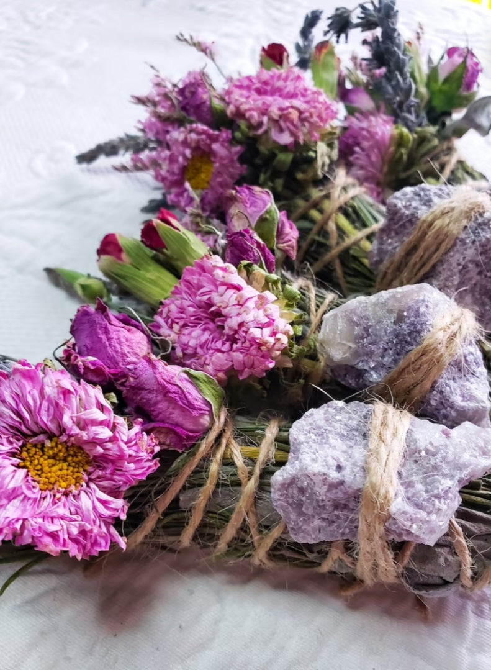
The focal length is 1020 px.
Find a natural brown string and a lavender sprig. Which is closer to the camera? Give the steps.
Natural brown string: at (380, 494), depth ≈ 27.0 cm
Lavender sprig: at (115, 148), depth ≈ 42.8 cm
Depths: 27.0 < 42.8
Closer to the camera: natural brown string
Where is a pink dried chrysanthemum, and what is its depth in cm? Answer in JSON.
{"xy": [222, 323], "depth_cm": 30.0}
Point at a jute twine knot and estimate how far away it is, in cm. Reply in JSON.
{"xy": [429, 359], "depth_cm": 29.2}
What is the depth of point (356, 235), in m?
0.364
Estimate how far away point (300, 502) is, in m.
0.280
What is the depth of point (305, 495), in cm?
27.9
